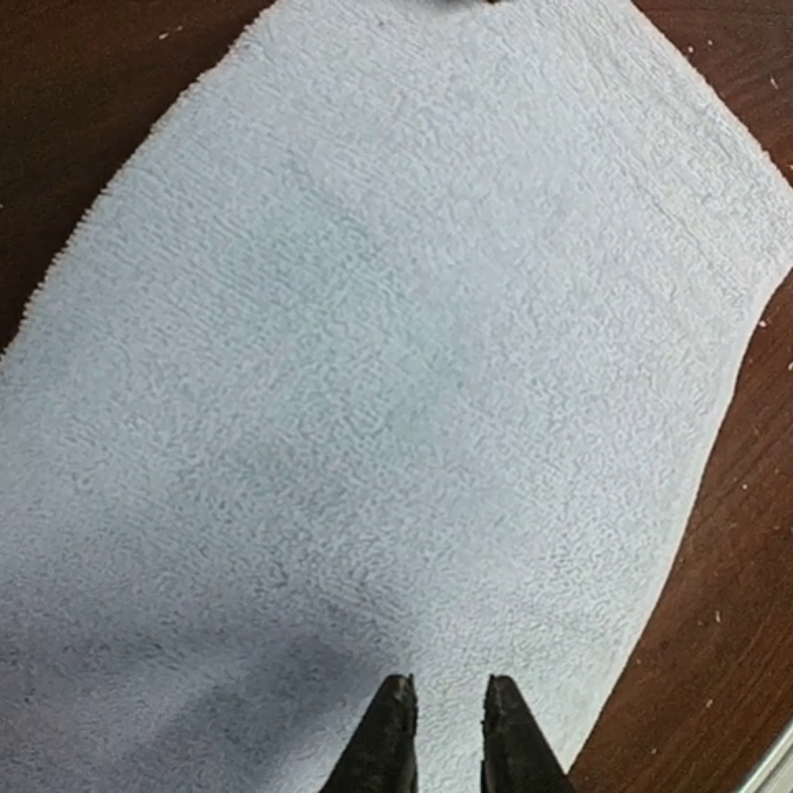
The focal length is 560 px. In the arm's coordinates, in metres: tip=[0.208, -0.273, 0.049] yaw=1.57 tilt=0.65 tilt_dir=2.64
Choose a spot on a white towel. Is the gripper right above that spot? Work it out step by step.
White towel: pixel (356, 403)
Spot straight below the gripper: (394, 648)
Offset right in the picture ≈ -0.010 m
Offset up in the picture ≈ 0.060 m
Picture right, in the arm's axes = (cos(yaw), sin(yaw)) = (cos(1.57), sin(1.57)) = (0.001, 1.000)
Picture up, in the arm's axes = (-sin(yaw), cos(yaw)) = (-1.000, 0.001)
Move = offset right × picture right + offset up × picture up = -0.010 × (0.001, 1.000) + 0.060 × (-1.000, 0.001) = (-0.060, -0.010) m
Goal = tip + move = (0.208, -0.273) + (-0.060, -0.010) = (0.148, -0.283) m
Distance to move = √((-0.060)² + (-0.010)²) = 0.061 m
Lined up (within 0.02 m)? 0.061 ≥ 0.02, so no
